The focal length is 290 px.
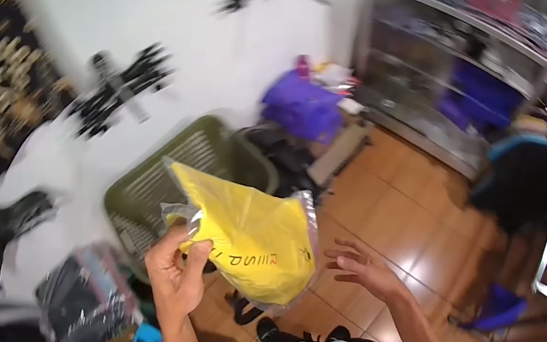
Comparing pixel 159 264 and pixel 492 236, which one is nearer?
pixel 159 264

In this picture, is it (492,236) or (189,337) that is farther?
(492,236)

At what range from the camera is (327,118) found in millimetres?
1326

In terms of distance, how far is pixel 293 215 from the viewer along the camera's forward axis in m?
0.530

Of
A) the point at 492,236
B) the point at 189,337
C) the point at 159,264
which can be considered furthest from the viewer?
the point at 492,236

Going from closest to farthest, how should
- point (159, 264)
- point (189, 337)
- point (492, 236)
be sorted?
point (159, 264) → point (189, 337) → point (492, 236)

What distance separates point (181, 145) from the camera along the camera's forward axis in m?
1.149

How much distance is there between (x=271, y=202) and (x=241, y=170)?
0.737 meters

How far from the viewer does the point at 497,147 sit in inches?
45.12

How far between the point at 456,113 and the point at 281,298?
4.403 ft

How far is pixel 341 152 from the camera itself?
61.78 inches

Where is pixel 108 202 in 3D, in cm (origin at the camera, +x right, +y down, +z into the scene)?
(-59.0, 11.7, 92.5)

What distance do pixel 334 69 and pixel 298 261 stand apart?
1313 mm

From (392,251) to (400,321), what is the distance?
1.189 m

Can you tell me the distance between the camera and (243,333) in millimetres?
1346

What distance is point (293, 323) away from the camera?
57.30 inches

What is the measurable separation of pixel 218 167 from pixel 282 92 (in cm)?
55.9

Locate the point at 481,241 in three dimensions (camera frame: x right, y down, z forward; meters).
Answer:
(1.223, 0.433, 1.378)

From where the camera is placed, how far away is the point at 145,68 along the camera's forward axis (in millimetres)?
794

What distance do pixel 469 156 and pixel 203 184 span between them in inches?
69.65

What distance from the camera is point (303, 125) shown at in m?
1.484

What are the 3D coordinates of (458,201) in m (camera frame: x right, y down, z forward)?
(1.111, 0.194, 1.507)
